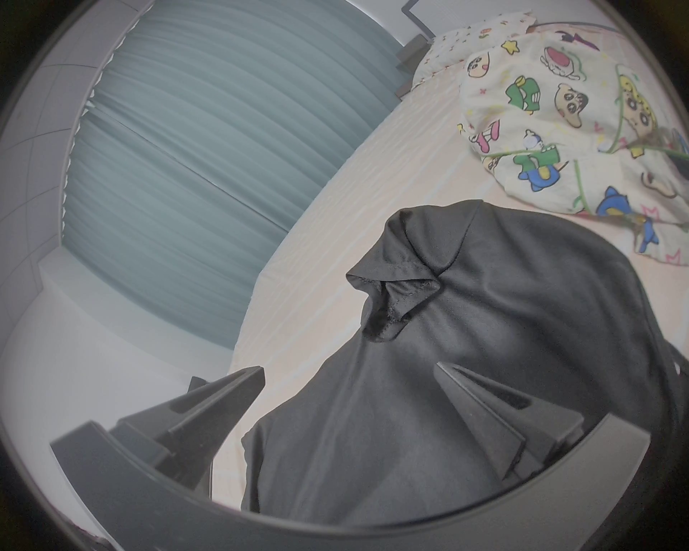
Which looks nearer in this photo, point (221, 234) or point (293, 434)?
point (293, 434)

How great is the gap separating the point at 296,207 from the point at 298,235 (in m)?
0.625

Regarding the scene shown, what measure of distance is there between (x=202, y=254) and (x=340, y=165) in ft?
4.306

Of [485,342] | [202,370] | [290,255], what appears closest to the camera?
[485,342]

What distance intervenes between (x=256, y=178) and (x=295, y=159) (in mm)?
300

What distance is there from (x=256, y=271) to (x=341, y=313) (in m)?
1.482

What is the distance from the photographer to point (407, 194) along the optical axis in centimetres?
27.9

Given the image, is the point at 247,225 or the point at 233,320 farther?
the point at 233,320

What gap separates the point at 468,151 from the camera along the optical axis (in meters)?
0.208

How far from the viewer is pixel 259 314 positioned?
650 mm

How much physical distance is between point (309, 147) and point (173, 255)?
56.88 inches

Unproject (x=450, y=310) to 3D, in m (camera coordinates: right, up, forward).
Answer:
(0.085, -0.027, 0.135)

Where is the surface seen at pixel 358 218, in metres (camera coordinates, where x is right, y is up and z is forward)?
(0.031, 0.121, 0.378)

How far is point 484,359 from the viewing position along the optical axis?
9.7 cm

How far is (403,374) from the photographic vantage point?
0.449 ft

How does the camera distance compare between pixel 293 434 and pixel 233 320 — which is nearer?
pixel 293 434

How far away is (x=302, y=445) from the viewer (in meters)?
0.169

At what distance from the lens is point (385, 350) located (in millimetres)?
163

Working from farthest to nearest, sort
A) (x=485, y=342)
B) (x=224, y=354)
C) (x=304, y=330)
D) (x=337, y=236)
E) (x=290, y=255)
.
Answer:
(x=224, y=354), (x=290, y=255), (x=337, y=236), (x=304, y=330), (x=485, y=342)

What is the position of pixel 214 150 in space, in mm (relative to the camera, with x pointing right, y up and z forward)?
(-882, 857, 958)

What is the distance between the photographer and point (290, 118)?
3.205 feet

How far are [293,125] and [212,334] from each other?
7.144 feet

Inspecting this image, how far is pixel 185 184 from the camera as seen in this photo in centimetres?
101.7
